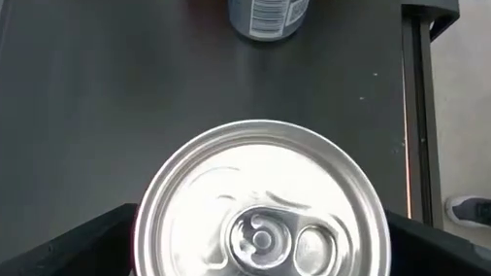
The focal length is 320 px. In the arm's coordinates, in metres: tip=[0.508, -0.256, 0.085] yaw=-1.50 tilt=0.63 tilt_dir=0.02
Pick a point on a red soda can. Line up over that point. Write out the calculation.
Red soda can: pixel (263, 232)
Where the gripper would land: (251, 221)
Offset right in the picture ≈ -0.003 m
Offset up in the picture ≈ -0.008 m
Picture right, in the arm's axes = (cos(yaw), sin(yaw)) = (cos(-1.50), sin(-1.50)) = (0.071, -0.997)
Picture up, in the arm's axes = (-sin(yaw), cos(yaw)) = (0.997, 0.071)
Move = offset right × picture right + offset up × picture up = -0.003 × (0.071, -0.997) + (-0.008) × (0.997, 0.071) = (-0.008, 0.002) m
Goal = tip + move = (0.508, -0.256) + (-0.008, 0.002) = (0.500, -0.254) m
Length of the move = √((-0.008)² + 0.002²) = 0.008 m
Already lined up (within 0.02 m)? 0.008 < 0.02, so yes
